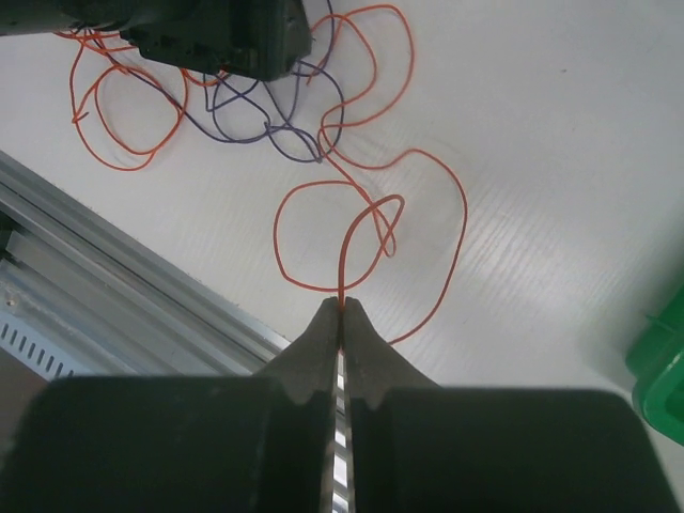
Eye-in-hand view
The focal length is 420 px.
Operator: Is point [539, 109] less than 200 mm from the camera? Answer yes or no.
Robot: No.
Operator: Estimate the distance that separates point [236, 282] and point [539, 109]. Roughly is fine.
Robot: 248 mm.
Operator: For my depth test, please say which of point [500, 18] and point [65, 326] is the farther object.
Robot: Point [65, 326].
